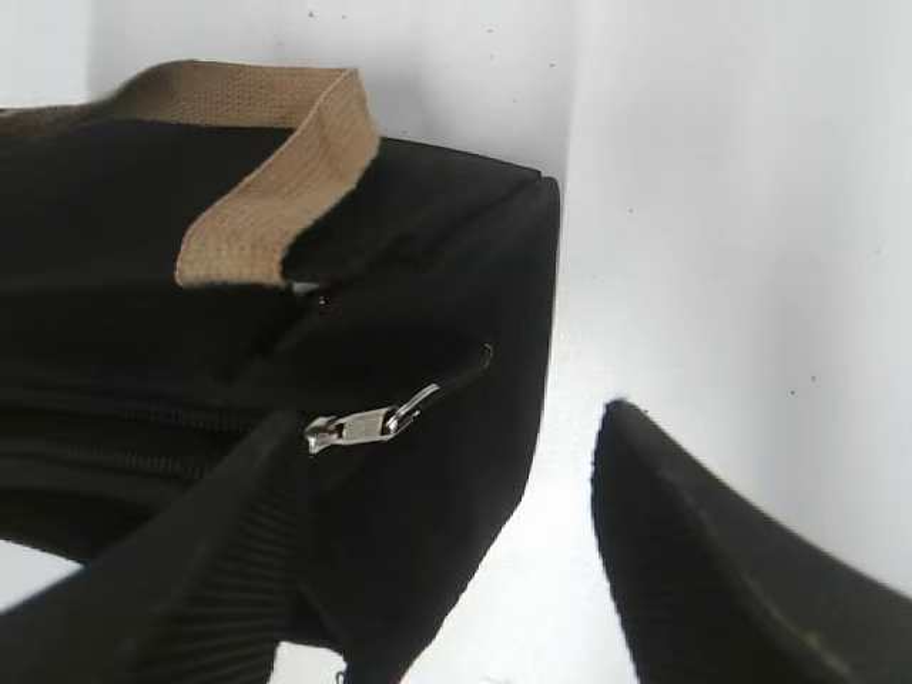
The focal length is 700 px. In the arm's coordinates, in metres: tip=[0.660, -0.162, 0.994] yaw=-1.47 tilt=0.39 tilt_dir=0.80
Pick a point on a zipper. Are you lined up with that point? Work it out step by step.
Zipper: pixel (368, 422)
Spot straight below the gripper: (559, 313)
Offset right in the image ~ -0.036 m
Offset up in the image ~ -0.010 m
Image right, in the arm's axes = (cos(yaw), sin(yaw)) = (cos(-1.47), sin(-1.47)) = (0.101, -0.995)
Image up, in the arm's axes = (-sin(yaw), cos(yaw)) = (0.995, 0.101)
Move = offset right * image right + offset up * image up = -0.036 * (0.101, -0.995) + (-0.010) * (0.995, 0.101) = (-0.014, 0.035) m
New position = tip + move = (0.660, -0.162) + (-0.014, 0.035) = (0.646, -0.127) m
Distance to move = sqrt((-0.014)**2 + 0.035**2) = 0.038 m
Lined up (within 0.02 m)? 0.038 >= 0.02, so no
